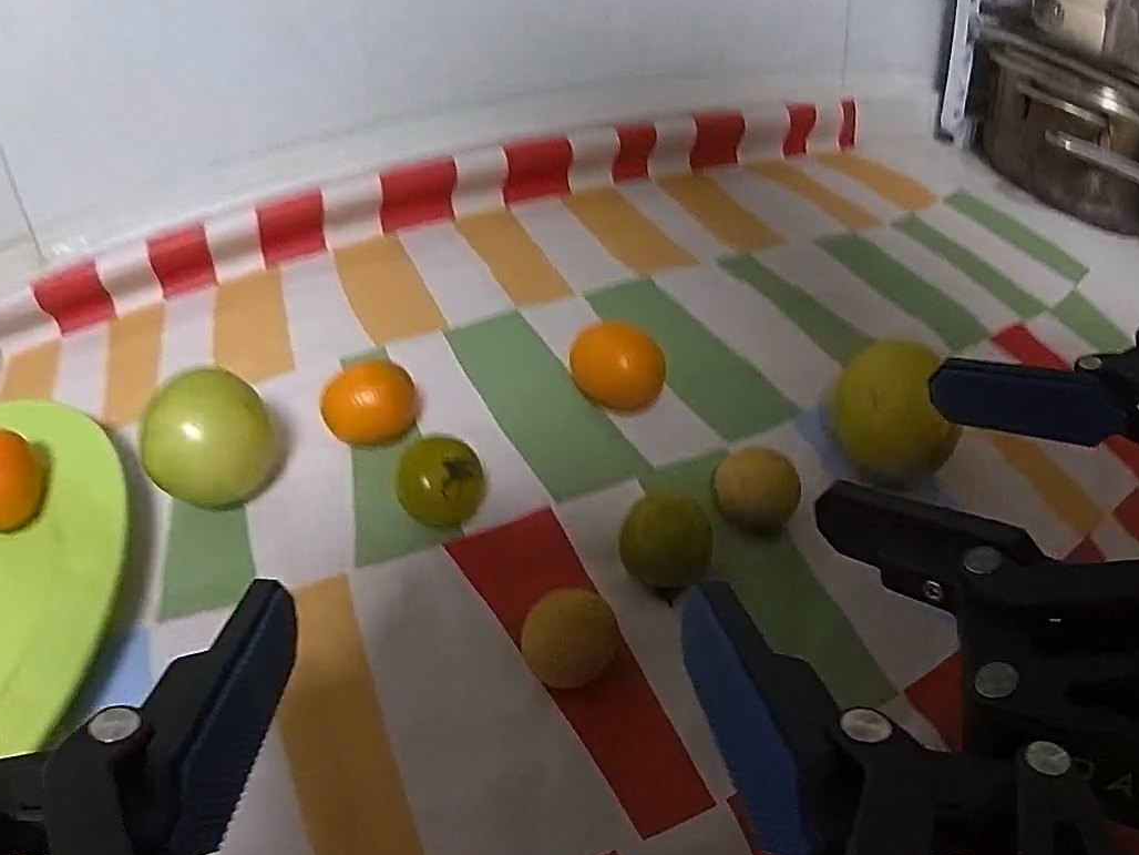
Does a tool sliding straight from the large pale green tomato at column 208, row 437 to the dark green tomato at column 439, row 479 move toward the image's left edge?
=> No.
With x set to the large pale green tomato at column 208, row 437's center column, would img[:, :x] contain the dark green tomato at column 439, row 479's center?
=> No.
